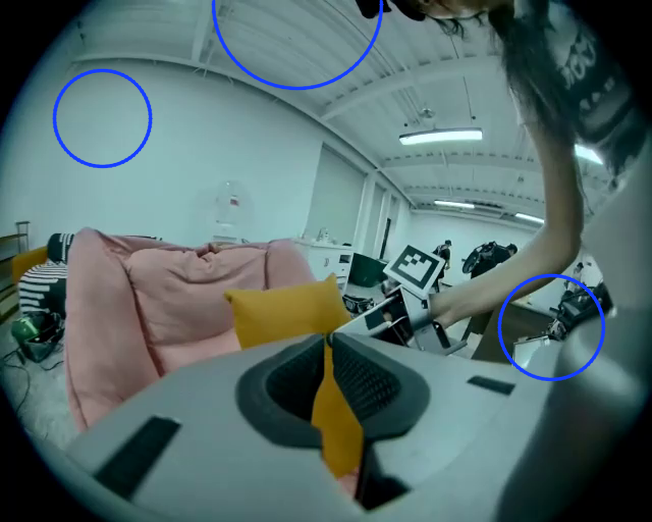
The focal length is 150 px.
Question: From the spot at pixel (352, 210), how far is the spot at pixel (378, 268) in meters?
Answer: 1.39

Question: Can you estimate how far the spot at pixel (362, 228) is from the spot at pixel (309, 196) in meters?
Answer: 1.66

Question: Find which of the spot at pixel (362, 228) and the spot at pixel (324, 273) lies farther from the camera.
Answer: spot at pixel (362, 228)

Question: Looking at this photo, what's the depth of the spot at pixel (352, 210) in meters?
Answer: 3.29

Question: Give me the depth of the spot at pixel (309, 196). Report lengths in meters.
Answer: 2.31

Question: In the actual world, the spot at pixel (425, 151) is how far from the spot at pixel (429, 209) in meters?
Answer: 2.67

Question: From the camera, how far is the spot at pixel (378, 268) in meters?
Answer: 3.04

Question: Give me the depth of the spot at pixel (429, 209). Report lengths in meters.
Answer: 4.44

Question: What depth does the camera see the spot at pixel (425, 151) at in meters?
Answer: 2.29

